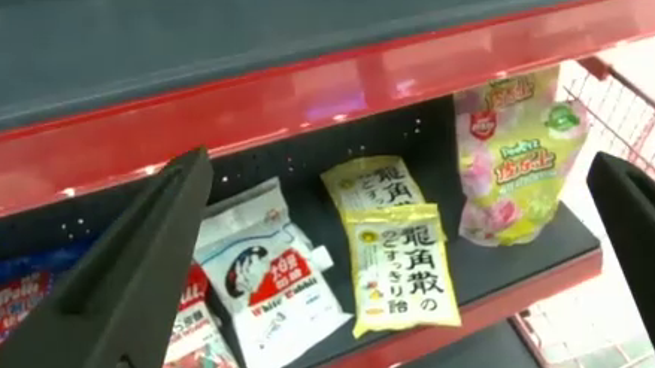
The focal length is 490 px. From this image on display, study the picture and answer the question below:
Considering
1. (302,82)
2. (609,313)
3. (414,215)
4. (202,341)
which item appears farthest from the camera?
(609,313)

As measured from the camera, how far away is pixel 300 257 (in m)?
0.63

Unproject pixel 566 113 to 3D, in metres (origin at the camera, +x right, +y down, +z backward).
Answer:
(0.299, -0.087, -0.591)

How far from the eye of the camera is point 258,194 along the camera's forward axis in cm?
69.9

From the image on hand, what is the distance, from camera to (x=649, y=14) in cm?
33.5

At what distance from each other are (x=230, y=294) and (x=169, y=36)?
37.6 centimetres

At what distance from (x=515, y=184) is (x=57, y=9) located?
51.9 cm

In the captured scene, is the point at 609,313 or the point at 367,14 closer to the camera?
the point at 367,14

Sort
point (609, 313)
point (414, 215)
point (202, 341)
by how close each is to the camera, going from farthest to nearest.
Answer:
point (609, 313) > point (414, 215) > point (202, 341)

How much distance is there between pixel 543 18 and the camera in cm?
31.1

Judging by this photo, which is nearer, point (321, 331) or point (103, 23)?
point (103, 23)

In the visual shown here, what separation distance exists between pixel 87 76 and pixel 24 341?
0.23 metres

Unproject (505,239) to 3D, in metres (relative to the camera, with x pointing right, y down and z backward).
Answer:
(0.249, 0.078, -0.667)

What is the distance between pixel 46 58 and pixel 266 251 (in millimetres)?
388

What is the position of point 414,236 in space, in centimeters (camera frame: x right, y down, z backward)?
(12.1, 7.3, -67.2)

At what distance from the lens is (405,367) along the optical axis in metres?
0.96

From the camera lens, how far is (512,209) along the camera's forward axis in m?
0.64

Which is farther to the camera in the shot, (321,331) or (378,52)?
(321,331)

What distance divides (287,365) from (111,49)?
0.41m

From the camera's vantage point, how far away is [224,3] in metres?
0.33

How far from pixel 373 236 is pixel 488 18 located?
417 millimetres

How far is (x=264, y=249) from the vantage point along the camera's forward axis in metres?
0.64

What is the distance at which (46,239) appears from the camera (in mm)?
683
